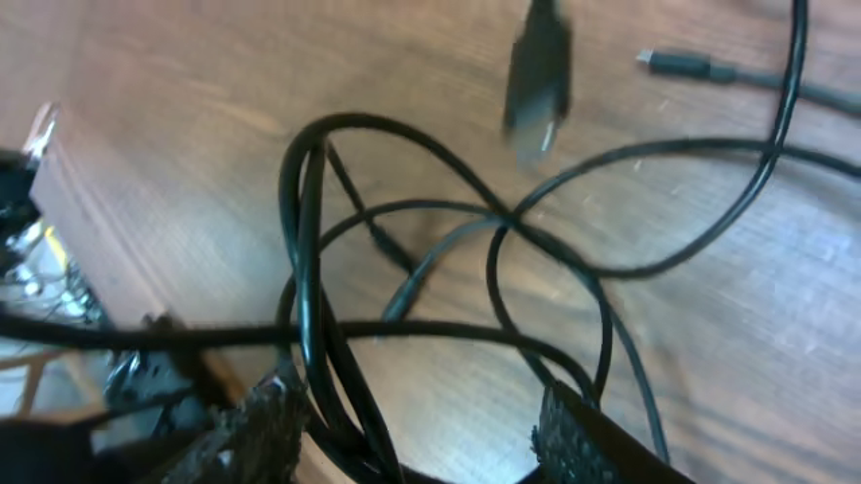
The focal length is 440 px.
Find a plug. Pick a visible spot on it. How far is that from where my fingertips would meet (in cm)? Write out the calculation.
Where the fingertips would meet: pixel (425, 400), depth ≈ 9.5 cm
Plug: pixel (540, 71), depth ≈ 23.7 cm
Ahead = object depth - fingertip depth = 23.7 - 9.5 = 14.2 cm
Right of the fingertips ≈ 6.2 cm
Down from the fingertips ≈ -12.6 cm
Total distance = sqrt(ahead^2 + right^2 + down^2) = sqrt(14.2^2 + 6.2^2 + (-12.6)^2) = 20.0 cm
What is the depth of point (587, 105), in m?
0.22
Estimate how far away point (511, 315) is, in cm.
23.0
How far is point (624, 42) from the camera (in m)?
0.22
